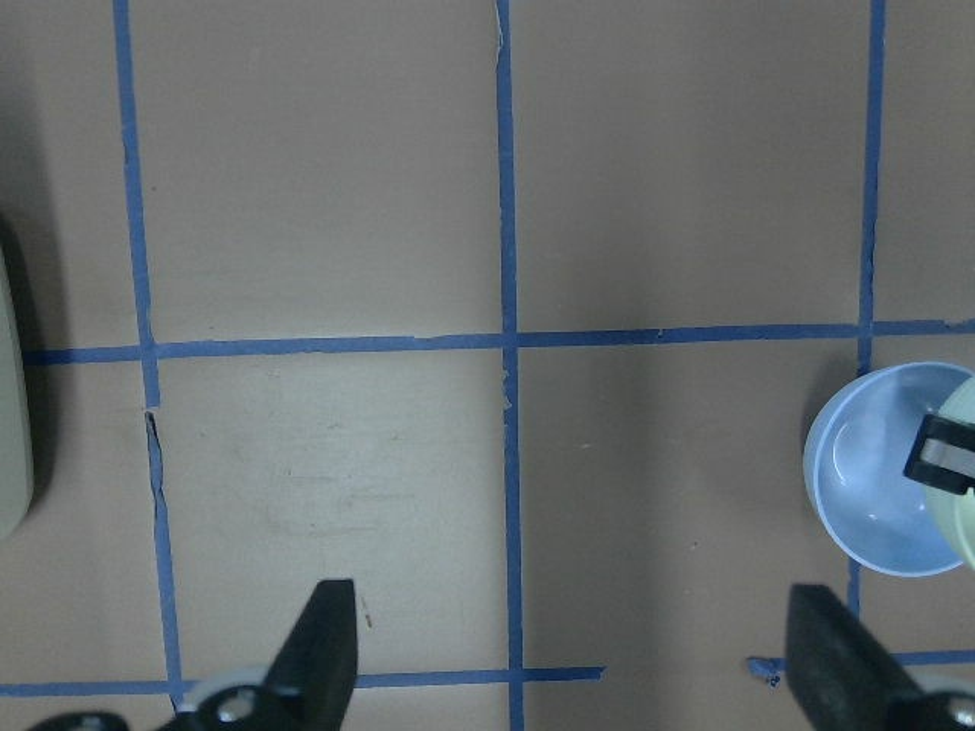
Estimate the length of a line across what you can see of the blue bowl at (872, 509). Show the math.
Physical span ~ 12.8 cm
Opposite edges: (878, 570), (891, 368)
Span in pixels = sqrt((891 - 878)**2 + (570 - 368)**2) = 202 px
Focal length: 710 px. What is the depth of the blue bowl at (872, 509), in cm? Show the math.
Distance from the camera = focal length * physical span / span in pixels = 710 * 12.8 / 202 = 45.0 cm
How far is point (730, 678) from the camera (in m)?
0.51
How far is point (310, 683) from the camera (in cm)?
11.4
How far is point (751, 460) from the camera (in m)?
0.49
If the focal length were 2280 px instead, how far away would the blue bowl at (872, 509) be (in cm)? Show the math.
Distance from the camera = focal length * physical span / span in pixels = 2280 * 12.8 / 202 = 144.5 cm
